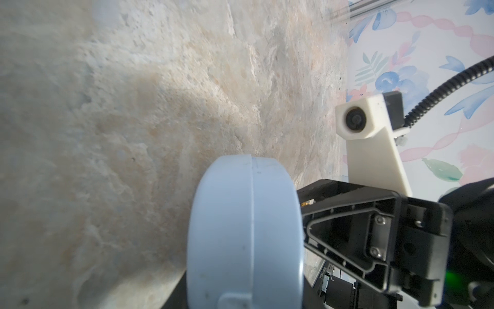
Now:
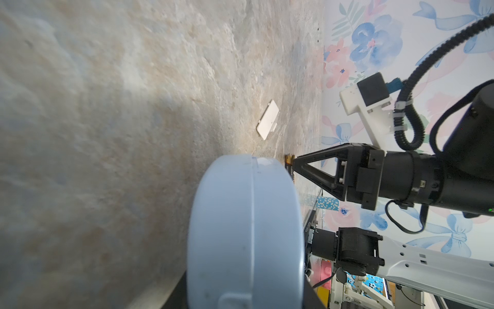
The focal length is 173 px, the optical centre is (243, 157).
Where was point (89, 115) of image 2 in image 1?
[157, 195]
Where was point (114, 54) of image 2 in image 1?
[177, 151]
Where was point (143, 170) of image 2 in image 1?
[183, 229]
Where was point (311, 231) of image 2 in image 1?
[326, 278]
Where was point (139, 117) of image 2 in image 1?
[186, 190]
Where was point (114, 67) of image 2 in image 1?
[175, 160]
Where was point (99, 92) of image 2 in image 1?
[165, 179]
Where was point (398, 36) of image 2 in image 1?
[424, 86]
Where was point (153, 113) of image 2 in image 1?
[195, 186]
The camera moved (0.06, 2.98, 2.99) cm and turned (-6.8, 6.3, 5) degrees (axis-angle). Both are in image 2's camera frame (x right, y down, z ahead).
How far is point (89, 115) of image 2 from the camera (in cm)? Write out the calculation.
Match in image 1: (157, 195)
Lens distortion: small
With the camera's turn undone = (157, 195) rotated by (6.8, -6.3, -5) degrees = (137, 184)
Disparity in y = 184 − 115 = 69 px
Pixels from centre = 184 − 157 = 27 px
Depth = (focal length × move down − pixels from centre × move ahead) / disparity = (173 × 2.98 − 27 × 2.99) / 69 = (515.54 − 80.73) / 69 = 434.81 / 69 = 6.3 cm
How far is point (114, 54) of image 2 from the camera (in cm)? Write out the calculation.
Match in image 1: (177, 151)
Lens distortion: small, but non-square pixels can throw off triangulation
Depth ≈ 7.5 cm
